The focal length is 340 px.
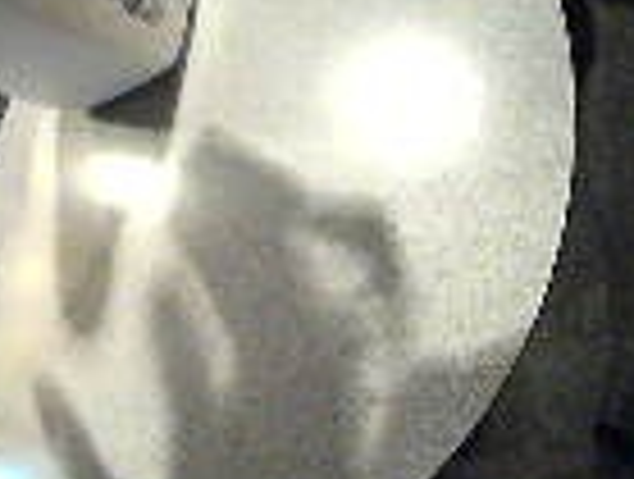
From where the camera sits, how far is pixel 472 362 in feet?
0.272

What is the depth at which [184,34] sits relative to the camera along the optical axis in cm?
11.2

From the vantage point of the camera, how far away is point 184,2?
0.353 ft

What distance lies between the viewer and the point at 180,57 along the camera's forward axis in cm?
11.3
